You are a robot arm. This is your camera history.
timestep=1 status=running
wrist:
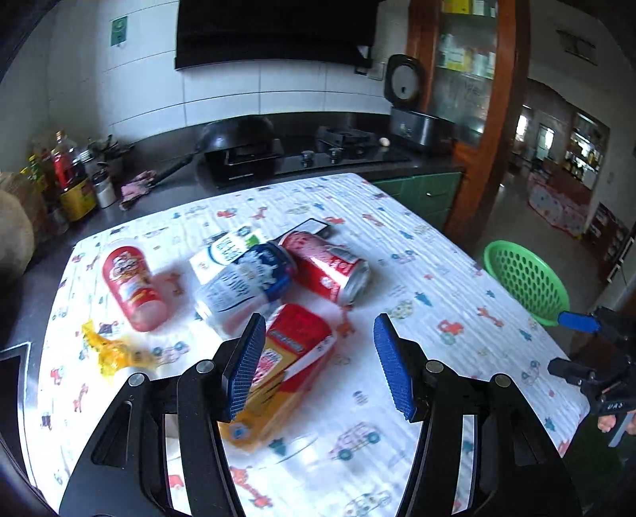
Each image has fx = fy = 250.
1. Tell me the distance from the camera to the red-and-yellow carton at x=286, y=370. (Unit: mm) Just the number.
180
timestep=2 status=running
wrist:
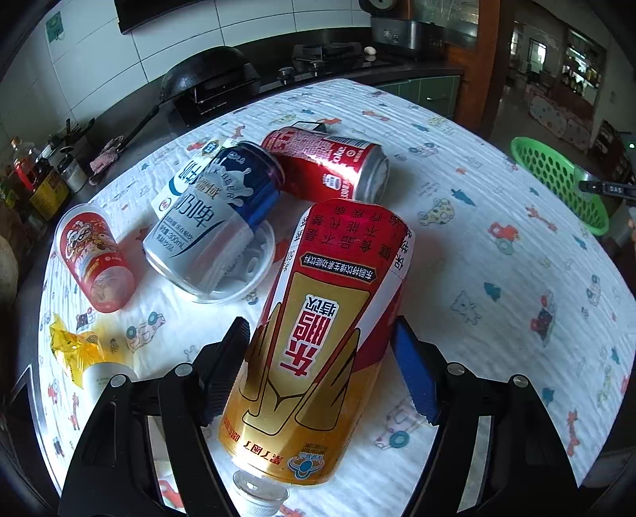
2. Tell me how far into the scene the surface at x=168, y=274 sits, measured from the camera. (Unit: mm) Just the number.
134
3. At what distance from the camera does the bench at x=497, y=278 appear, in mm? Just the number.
171
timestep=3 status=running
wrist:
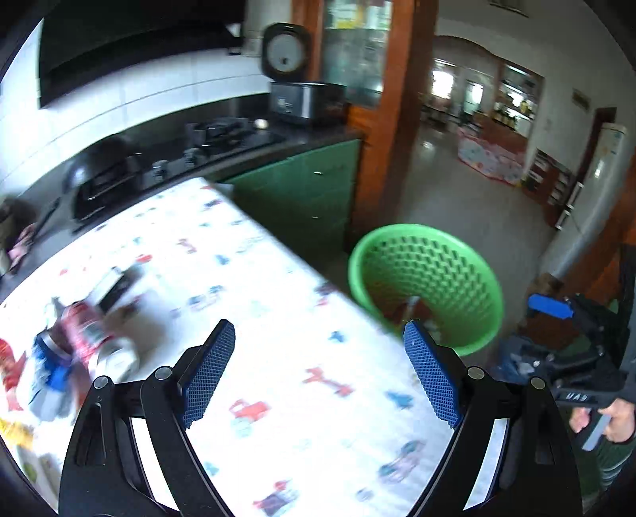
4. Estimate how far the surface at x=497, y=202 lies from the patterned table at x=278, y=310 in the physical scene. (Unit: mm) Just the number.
3126
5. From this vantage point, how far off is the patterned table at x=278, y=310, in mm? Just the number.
279
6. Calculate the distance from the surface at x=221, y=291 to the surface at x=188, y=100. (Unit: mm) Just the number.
980
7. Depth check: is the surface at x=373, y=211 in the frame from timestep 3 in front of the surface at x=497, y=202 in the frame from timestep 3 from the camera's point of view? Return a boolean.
true
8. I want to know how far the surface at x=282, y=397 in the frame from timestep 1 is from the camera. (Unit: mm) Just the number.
170
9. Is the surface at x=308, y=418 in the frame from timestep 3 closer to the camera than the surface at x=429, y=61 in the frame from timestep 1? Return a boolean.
true
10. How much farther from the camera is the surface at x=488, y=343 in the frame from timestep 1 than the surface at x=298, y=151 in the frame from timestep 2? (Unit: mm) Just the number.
78
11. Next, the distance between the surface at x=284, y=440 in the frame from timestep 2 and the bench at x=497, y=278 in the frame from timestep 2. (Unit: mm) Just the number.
199
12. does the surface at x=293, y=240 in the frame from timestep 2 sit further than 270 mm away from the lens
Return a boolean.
false
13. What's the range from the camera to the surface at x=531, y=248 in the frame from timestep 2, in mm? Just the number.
182
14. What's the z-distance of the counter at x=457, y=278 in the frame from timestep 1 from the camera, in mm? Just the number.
363
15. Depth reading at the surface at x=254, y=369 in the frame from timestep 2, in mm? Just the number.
97
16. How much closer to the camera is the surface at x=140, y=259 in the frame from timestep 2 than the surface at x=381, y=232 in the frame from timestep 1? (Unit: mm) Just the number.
230
